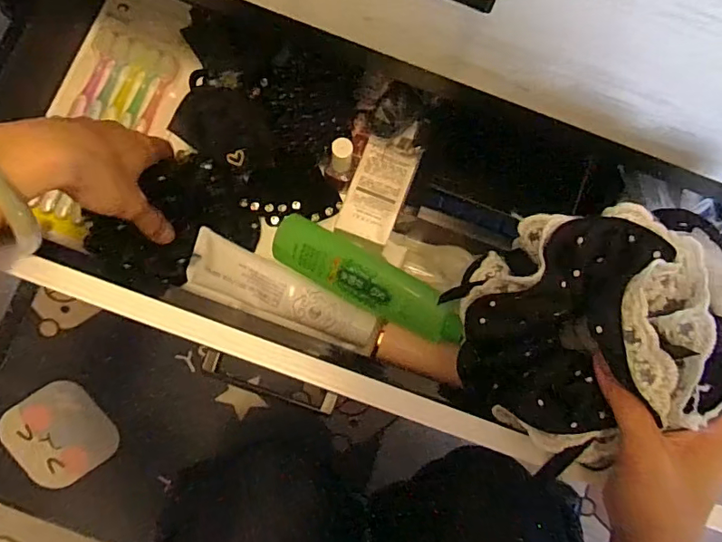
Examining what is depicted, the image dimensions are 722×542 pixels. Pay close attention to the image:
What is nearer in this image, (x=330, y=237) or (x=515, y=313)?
(x=515, y=313)

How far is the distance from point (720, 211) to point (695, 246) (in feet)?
0.54

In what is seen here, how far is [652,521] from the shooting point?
0.886ft

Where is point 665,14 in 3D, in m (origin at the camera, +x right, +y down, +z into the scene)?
(0.136, -0.115, 0.226)

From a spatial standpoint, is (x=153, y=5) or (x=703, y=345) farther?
(x=153, y=5)

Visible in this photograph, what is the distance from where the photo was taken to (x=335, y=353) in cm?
44.8

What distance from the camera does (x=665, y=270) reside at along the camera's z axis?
0.845ft

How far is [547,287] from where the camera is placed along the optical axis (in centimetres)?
30.2

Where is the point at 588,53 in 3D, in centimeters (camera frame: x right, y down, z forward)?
(11.7, -11.2, 26.0)

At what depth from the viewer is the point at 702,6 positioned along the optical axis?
0.706 ft

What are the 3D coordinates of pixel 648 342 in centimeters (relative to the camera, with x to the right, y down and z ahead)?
(14.5, 3.6, 25.1)

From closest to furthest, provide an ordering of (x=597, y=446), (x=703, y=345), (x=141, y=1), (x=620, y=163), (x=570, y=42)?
(x=703, y=345), (x=570, y=42), (x=597, y=446), (x=620, y=163), (x=141, y=1)

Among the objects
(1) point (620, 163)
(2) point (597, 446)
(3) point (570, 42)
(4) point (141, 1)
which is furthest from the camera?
(4) point (141, 1)

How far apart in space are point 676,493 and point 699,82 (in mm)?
212

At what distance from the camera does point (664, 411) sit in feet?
0.83

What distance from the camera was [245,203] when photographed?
1.528ft

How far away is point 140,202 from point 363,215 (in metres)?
0.18

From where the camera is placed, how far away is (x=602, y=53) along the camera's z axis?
10.15 inches

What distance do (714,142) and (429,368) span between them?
0.25 meters

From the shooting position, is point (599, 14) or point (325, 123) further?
point (325, 123)

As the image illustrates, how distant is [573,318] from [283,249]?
0.25 m

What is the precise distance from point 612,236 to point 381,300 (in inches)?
7.35

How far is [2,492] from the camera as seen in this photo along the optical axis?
2.359ft
